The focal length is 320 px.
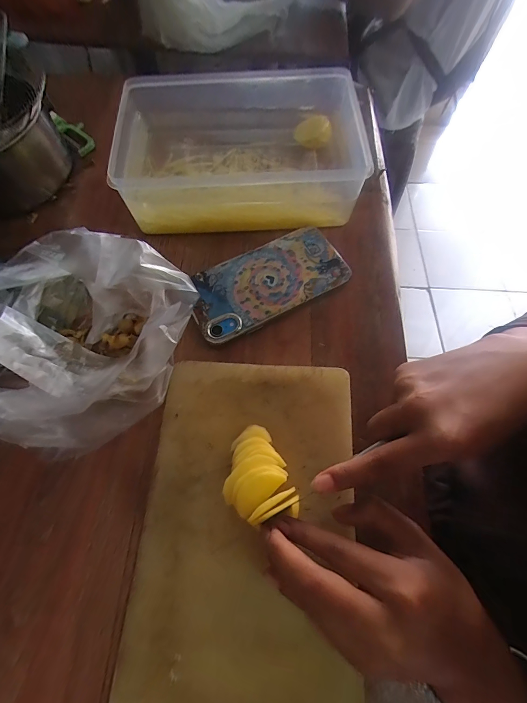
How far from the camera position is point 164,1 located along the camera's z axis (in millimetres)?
476

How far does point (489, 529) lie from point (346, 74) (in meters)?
0.414

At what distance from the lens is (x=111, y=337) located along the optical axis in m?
0.265

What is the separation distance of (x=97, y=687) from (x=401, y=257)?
144.4 centimetres

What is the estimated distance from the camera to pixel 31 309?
24.3cm

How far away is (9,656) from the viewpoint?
198mm

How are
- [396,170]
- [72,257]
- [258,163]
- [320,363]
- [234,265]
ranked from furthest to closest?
[396,170]
[258,163]
[234,265]
[320,363]
[72,257]

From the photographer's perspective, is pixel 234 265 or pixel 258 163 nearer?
pixel 234 265

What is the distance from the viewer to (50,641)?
0.659 ft

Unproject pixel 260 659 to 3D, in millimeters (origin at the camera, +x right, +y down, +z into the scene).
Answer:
(-2, 184, 192)

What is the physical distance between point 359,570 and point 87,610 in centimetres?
17.5

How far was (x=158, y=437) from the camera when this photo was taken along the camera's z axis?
0.251 metres

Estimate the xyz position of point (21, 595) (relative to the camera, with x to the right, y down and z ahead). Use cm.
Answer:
(-16.0, 16.1, 21.3)

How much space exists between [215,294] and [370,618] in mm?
249

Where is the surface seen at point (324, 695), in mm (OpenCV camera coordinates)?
(35, 199, 186)

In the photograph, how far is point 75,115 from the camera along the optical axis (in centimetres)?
41.5

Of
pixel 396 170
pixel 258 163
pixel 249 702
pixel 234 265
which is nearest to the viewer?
pixel 249 702

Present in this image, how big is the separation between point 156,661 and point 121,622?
0.031 metres

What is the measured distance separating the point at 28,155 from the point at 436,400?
447mm

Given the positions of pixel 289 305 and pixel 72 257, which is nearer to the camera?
pixel 72 257

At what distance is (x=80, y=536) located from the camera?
0.228m

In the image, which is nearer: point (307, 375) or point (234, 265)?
point (307, 375)

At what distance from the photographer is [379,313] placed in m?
0.301
